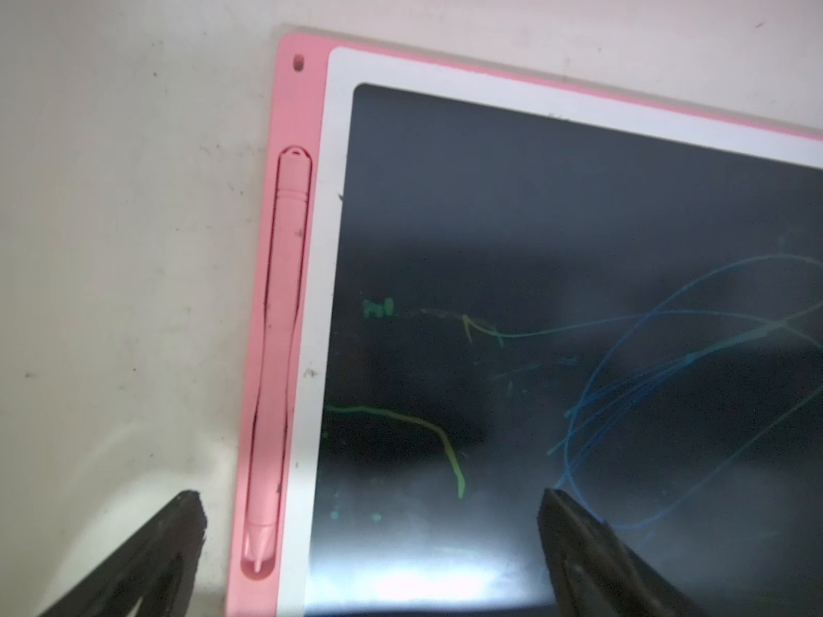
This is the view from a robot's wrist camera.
vertical aim offset for the pink stylus at (275, 399), gripper frame	up: 0.017 m
alignment offset from the tool axis to the writing tablet at (570, 305)	right: 0.066 m and up: 0.040 m
approach-axis distance from the gripper tips to the writing tablet at (570, 305)	0.035 m
fingertip-to-pink stylus at (275, 399) lateral offset	left: 0.026 m
